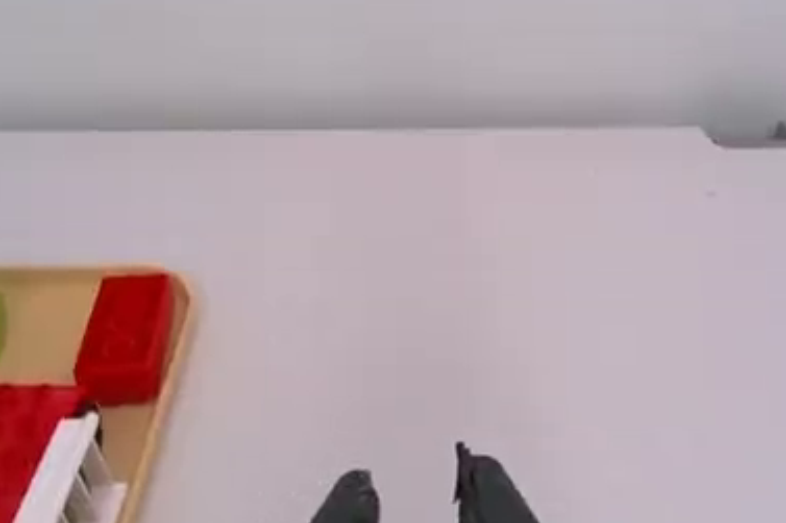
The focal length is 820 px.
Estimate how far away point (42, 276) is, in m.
0.414
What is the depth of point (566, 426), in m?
0.346
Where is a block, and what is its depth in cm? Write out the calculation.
Location: (128, 338)
Opposite edges: (86, 332), (169, 344)
Size in the image = sqrt((169 - 86)**2 + (344 - 332)**2) = 84 px
Actual size ~ 3.6 cm
Distance from the camera = focal length * actual size / size in the image = 820 * 3.6 / 84 = 35.1 cm
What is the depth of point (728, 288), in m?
0.424
